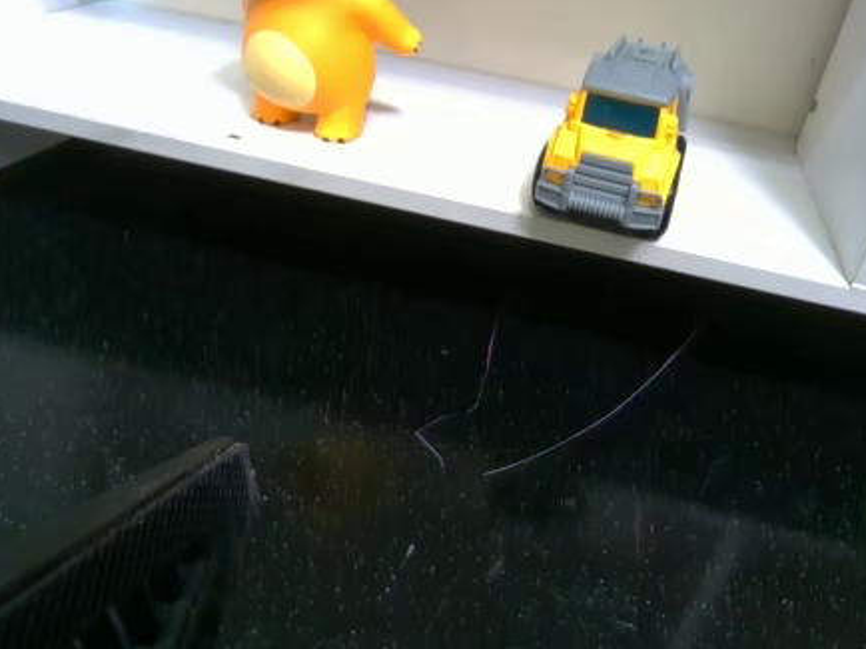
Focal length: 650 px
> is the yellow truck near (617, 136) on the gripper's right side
Yes.
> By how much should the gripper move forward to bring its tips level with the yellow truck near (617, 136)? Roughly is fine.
8in.
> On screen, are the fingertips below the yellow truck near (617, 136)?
Yes.
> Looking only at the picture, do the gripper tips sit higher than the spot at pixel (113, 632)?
Yes.
